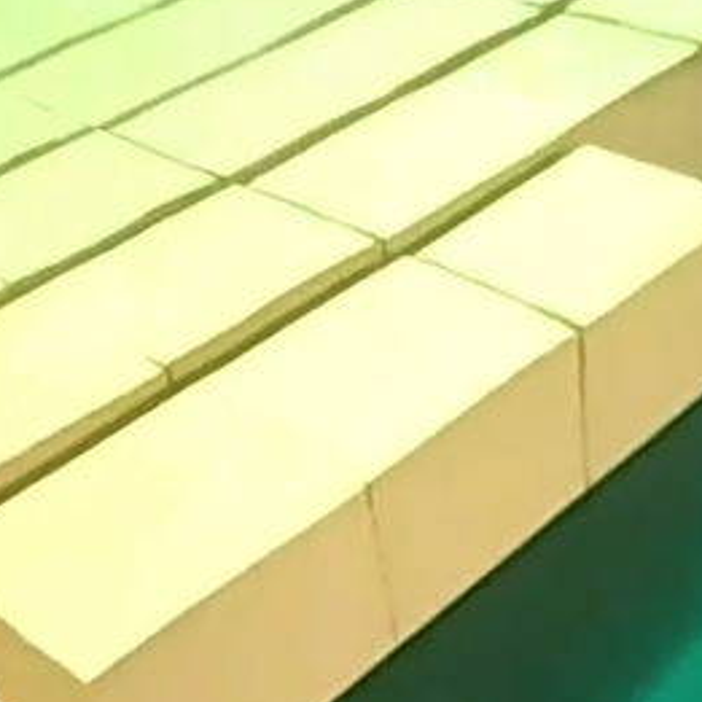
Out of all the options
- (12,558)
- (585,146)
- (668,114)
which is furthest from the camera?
(668,114)

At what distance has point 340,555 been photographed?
2.186 feet

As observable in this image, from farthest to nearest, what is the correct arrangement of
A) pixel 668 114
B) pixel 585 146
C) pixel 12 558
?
pixel 668 114
pixel 585 146
pixel 12 558

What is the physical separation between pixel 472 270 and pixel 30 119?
1.177 feet

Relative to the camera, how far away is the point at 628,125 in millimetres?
994

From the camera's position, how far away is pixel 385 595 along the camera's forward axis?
70.8 cm

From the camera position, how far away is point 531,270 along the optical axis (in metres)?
0.813

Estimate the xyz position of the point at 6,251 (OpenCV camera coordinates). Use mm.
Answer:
(-196, -56, 857)

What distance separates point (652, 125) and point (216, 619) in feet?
1.777

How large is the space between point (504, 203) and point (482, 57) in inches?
7.80

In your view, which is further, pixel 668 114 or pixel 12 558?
pixel 668 114

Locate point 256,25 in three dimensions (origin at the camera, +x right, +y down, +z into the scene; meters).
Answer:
(-0.069, -0.237, 1.117)

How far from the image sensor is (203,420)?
2.489 ft

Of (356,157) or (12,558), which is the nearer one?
(12,558)

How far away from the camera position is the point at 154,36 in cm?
112.9

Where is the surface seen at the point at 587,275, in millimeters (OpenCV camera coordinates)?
(126, -40, 805)

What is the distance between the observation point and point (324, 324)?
2.590 ft

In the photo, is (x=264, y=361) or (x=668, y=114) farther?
(x=668, y=114)

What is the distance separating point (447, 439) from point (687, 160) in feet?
1.394

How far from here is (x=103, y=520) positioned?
0.735 metres

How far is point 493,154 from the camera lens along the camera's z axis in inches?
37.07

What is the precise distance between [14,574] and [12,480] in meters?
0.048

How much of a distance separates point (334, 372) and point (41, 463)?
16.0 cm
